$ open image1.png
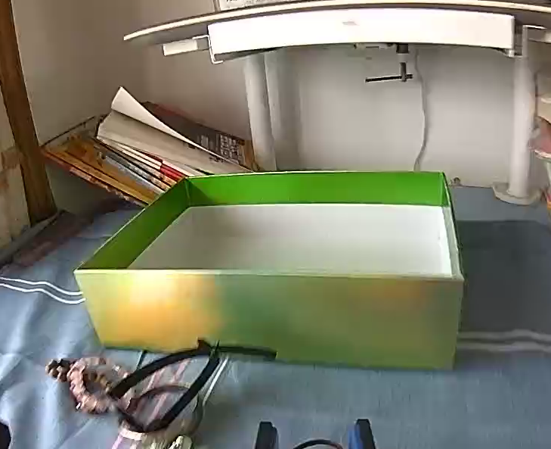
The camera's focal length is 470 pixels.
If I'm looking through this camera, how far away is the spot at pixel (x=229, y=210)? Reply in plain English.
I'd say 20 inches.
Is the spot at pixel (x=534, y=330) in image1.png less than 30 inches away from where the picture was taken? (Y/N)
Y
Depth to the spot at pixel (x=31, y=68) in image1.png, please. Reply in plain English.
I'd say 23 inches.
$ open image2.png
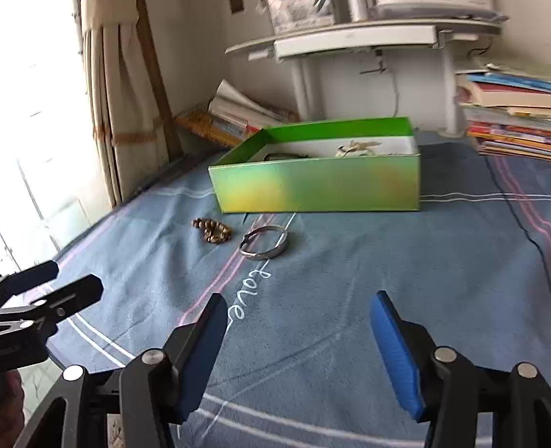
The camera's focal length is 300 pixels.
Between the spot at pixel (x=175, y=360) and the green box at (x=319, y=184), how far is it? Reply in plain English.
Roughly 12 inches.
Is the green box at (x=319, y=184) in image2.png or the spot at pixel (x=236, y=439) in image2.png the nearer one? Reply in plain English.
The spot at pixel (x=236, y=439) in image2.png, by the look of it.
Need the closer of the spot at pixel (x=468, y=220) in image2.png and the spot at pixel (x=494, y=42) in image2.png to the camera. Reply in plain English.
The spot at pixel (x=468, y=220) in image2.png is closest.
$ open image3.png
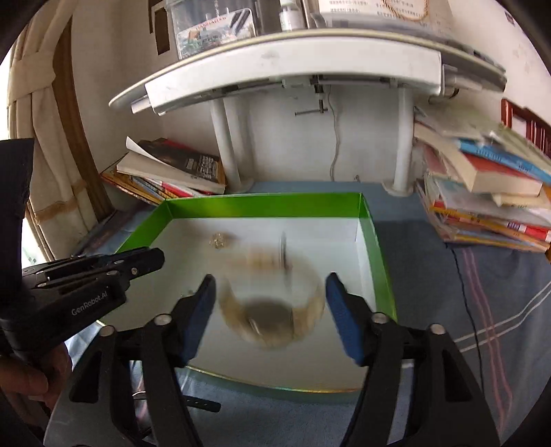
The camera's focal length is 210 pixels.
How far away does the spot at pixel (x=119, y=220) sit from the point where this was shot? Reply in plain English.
Maybe 16 inches.
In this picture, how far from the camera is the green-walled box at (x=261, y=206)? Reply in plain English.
I'd say 10 inches.
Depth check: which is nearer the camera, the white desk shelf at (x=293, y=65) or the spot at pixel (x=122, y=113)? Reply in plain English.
It looks like the white desk shelf at (x=293, y=65) is nearer.
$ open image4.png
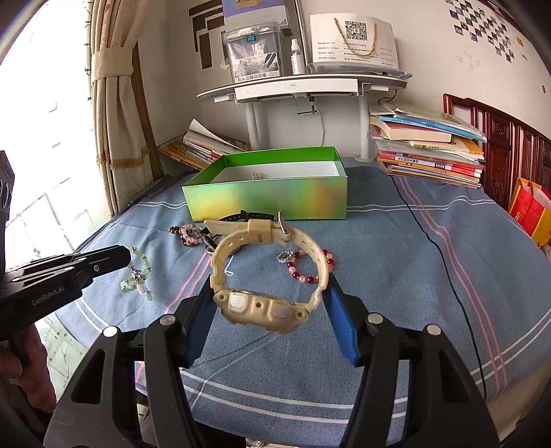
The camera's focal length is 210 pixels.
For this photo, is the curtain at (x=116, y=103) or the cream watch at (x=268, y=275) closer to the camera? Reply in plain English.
Closer: the cream watch
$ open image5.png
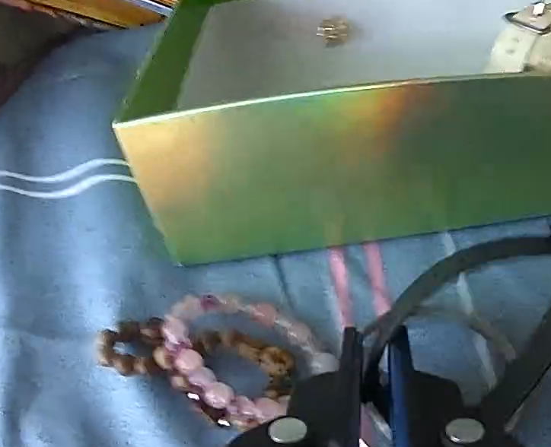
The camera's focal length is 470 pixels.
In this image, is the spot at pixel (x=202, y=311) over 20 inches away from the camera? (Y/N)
N
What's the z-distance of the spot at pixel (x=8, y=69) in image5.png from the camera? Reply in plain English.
About 16 inches from the camera.
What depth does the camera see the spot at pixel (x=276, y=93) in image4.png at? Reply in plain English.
It's roughly 14 inches from the lens.
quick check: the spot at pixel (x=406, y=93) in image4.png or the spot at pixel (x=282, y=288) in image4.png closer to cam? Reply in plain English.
The spot at pixel (x=282, y=288) in image4.png, by the look of it.
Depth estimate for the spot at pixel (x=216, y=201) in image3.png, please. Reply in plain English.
Around 11 inches.
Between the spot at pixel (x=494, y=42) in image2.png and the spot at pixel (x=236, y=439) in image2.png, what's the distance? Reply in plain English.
Just about 32 inches.
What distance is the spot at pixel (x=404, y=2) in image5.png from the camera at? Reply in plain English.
Estimated at 12 inches.
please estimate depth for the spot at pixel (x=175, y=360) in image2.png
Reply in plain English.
Maybe 3 inches.
